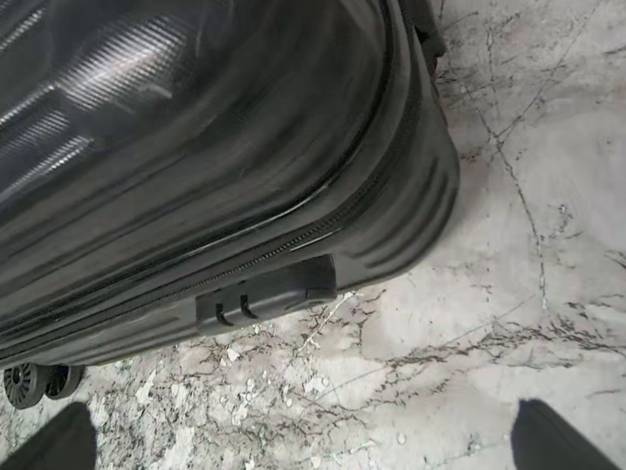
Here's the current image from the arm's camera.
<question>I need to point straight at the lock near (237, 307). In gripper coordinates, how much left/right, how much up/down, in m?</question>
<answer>0.037 left; 0.068 down</answer>
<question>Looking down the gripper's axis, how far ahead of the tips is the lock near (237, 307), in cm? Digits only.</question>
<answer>11.3</answer>
